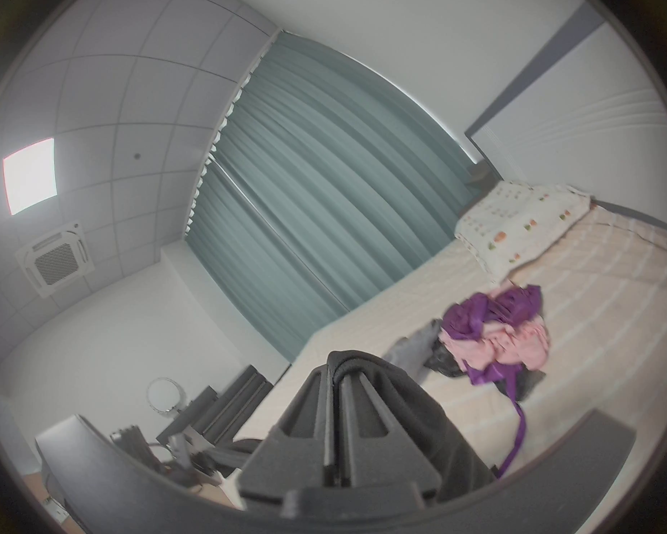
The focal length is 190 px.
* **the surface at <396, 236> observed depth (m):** 1.49
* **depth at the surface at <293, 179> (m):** 1.63
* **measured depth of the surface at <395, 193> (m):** 1.37
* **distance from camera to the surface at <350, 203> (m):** 1.53
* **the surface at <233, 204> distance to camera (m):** 2.02
